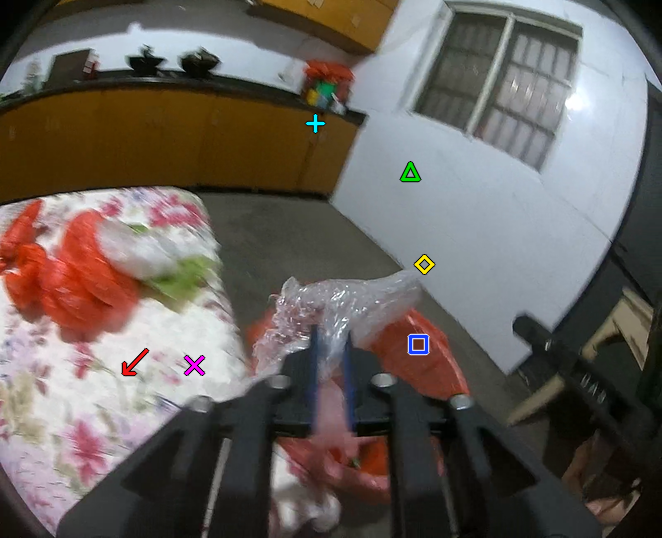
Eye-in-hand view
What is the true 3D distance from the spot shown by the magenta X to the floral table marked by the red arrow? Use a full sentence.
The floral table marked by the red arrow lies at a distance from the spot shown by the magenta X of about 7 centimetres.
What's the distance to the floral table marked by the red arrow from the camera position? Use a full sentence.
The picture puts the floral table marked by the red arrow at a depth of 15 centimetres.
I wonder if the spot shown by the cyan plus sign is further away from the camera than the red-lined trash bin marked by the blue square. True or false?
true
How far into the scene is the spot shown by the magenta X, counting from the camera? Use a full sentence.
Relative to the camera, the spot shown by the magenta X sits at a depth of 19 centimetres.
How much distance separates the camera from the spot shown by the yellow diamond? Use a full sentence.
The distance between the lens and the spot shown by the yellow diamond is 155 centimetres.
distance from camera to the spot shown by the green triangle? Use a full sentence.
As far as I can tell, the spot shown by the green triangle is 156 centimetres from the camera.
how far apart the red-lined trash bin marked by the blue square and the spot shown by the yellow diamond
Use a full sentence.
The real-world distance between the red-lined trash bin marked by the blue square and the spot shown by the yellow diamond is approximately 128 centimetres.
